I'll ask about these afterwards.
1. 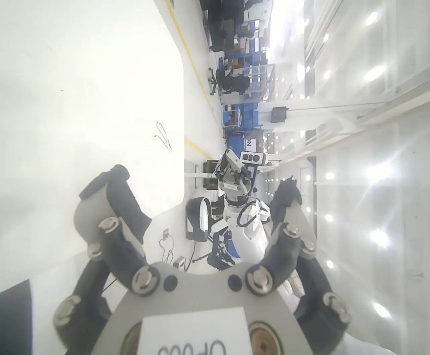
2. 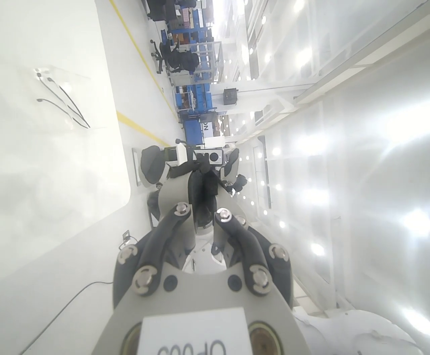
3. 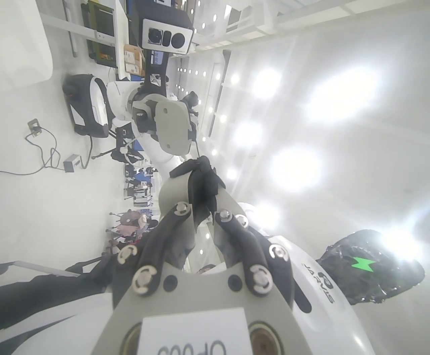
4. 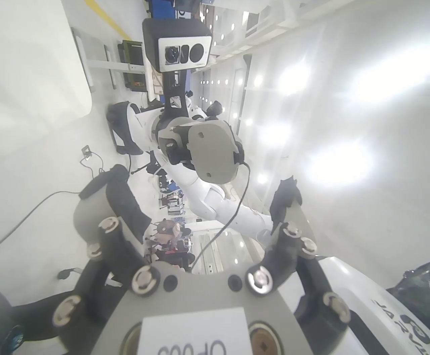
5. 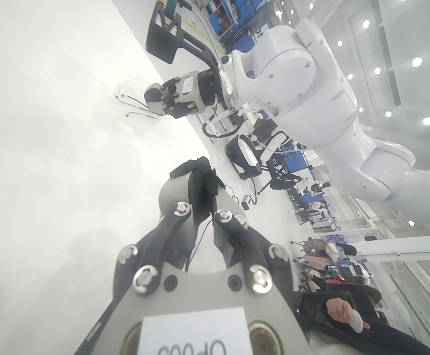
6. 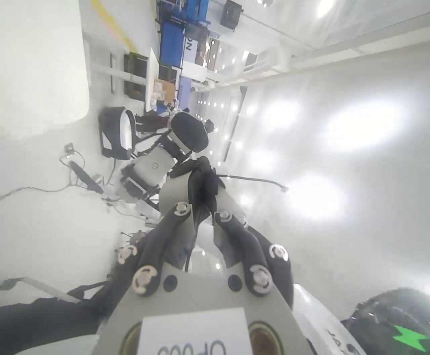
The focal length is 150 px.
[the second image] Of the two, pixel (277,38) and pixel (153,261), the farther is pixel (277,38).
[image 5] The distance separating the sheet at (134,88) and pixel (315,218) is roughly 581 centimetres.
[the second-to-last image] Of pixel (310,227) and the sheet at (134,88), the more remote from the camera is pixel (310,227).
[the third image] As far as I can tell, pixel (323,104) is 326 centimetres from the camera.
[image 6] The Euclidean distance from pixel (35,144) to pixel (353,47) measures 547 centimetres.
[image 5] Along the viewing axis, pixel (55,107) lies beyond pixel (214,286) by 17 centimetres.
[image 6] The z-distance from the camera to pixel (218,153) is 744 centimetres.
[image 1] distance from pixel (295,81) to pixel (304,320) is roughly 722 centimetres
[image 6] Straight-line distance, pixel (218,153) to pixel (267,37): 442 centimetres.
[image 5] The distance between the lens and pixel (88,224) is 21 centimetres.
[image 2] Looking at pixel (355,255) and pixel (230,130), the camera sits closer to pixel (355,255).
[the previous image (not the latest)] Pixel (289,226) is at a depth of 376 centimetres.
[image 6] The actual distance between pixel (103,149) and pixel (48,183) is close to 87 centimetres.
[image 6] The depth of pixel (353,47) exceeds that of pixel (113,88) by 106 centimetres.
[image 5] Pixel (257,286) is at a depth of 6 centimetres.
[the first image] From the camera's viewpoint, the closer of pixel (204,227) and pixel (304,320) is pixel (304,320).
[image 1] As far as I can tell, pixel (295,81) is 549 centimetres from the camera.
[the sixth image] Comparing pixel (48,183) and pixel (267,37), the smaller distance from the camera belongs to pixel (48,183).
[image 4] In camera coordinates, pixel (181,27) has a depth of 15 centimetres.
